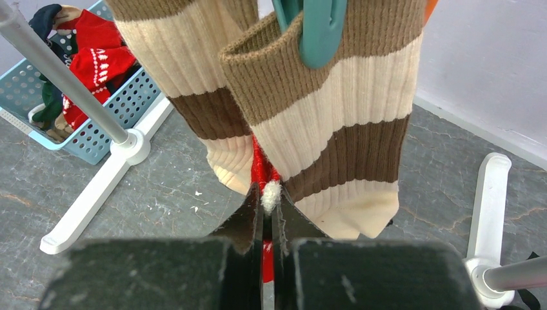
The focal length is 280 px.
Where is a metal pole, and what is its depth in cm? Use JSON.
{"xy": [523, 274], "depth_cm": 26.6}
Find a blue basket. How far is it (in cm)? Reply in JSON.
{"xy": [86, 144], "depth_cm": 43.2}
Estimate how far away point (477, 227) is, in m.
0.371
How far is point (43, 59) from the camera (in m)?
0.283
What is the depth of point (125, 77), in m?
0.471
